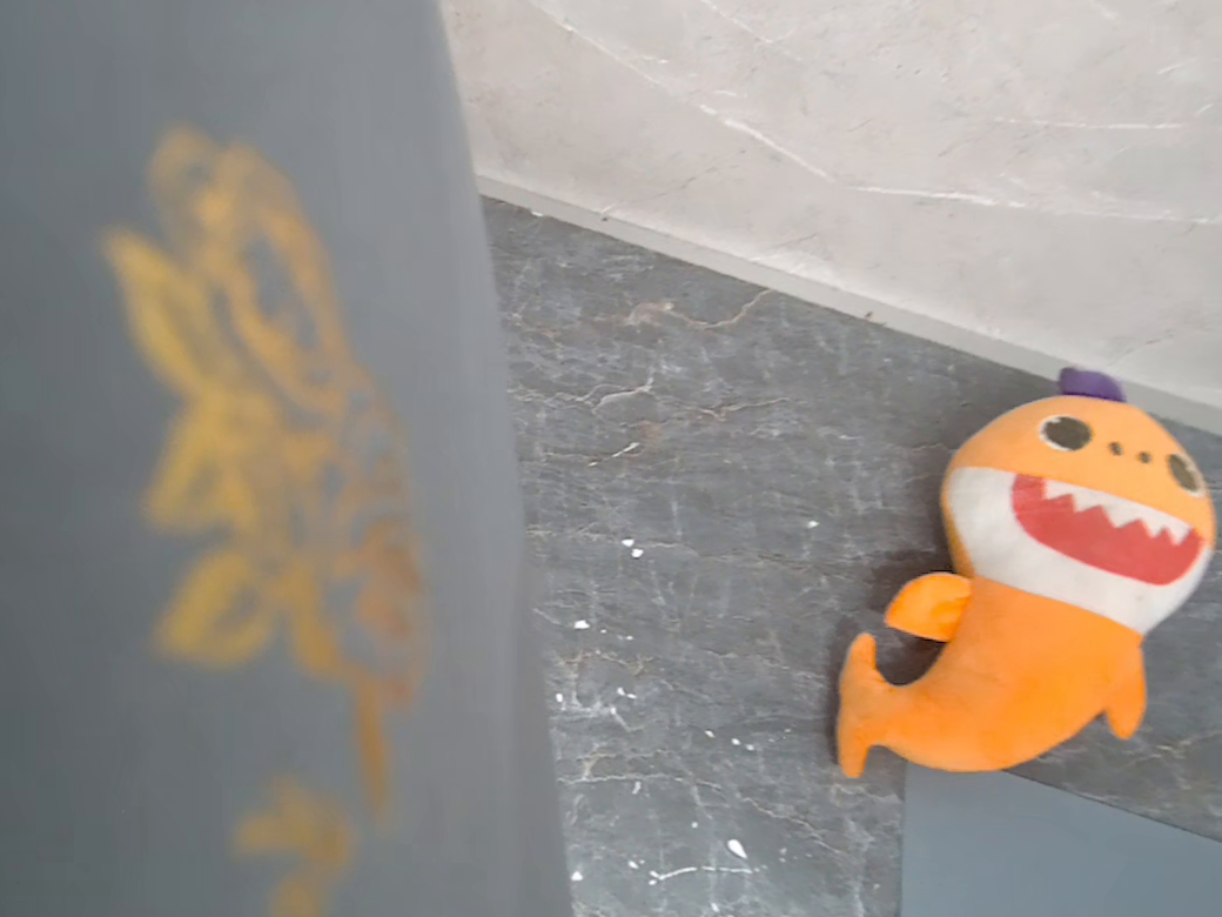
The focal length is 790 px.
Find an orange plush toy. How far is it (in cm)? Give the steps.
Position in the image: (1075, 502)
Opposite edges: (949, 769), (1143, 413)
Apparent size = √((1143 - 949)² + (769 - 413)²) = 405 px
True size ≈ 19.4 cm
Distance = focal length × true size / apparent size = 790 × 19.4 / 405 = 37.8 cm
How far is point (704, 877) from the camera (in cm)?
36.3
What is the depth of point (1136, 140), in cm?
43.2
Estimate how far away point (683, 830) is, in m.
0.37
